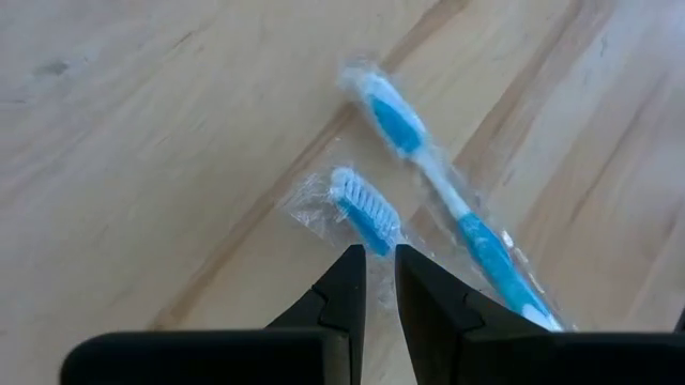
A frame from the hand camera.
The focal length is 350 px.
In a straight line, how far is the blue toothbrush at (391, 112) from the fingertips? Estimated at 50 millimeters.
